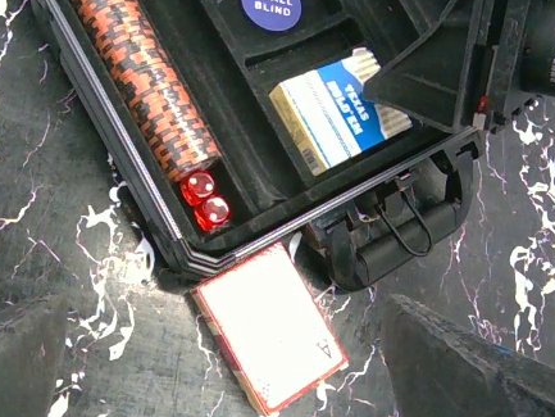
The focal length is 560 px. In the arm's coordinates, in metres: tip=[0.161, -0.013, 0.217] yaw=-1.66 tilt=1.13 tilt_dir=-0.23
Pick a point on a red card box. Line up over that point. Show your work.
Red card box: pixel (269, 326)
Where the gripper would land: (126, 340)
Error right in the picture ≈ 0.086 m
Error up in the picture ≈ 0.009 m
Picture right, in the arm's axes = (cos(yaw), sin(yaw)) = (cos(-1.66), sin(-1.66)) = (-0.089, -0.996)
Picture up, in the arm's axes = (-sin(yaw), cos(yaw)) = (0.996, -0.089)
Move = error right · picture right + error up · picture up = 0.086 · (-0.089, -0.996) + 0.009 · (0.996, -0.089) = (0.001, -0.086) m
New position = tip + move = (0.161, -0.013) + (0.001, -0.086) = (0.162, -0.099) m
Length of the move = √(0.001² + (-0.086)²) = 0.086 m
Lined up before the move (within 0.02 m)? 0.086 ≥ 0.02, so no
